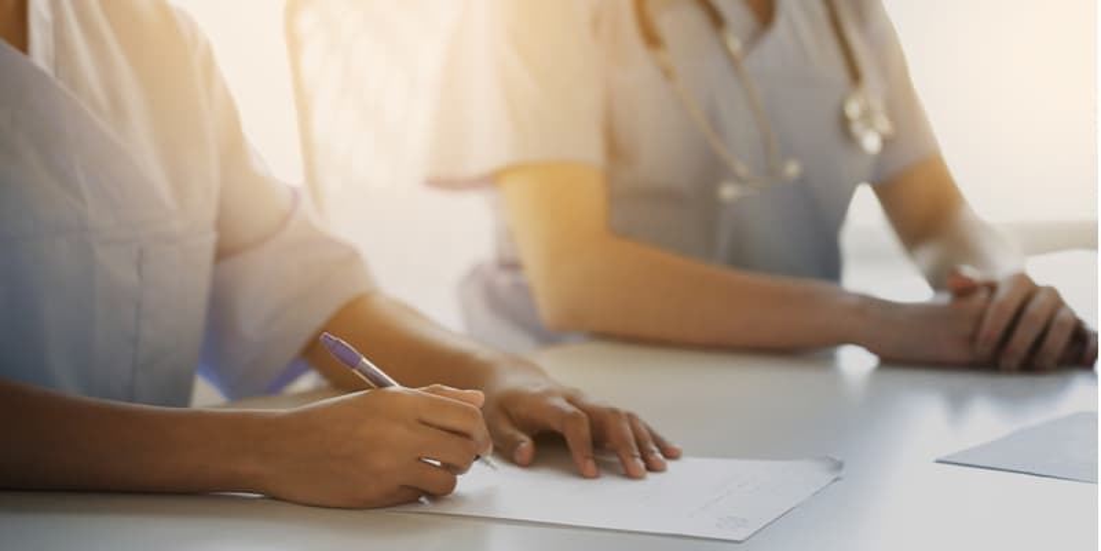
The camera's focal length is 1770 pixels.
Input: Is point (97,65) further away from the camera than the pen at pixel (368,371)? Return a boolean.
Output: true
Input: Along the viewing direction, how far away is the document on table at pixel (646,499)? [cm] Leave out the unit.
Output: 99.1
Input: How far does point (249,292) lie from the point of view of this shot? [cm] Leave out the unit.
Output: 130.1
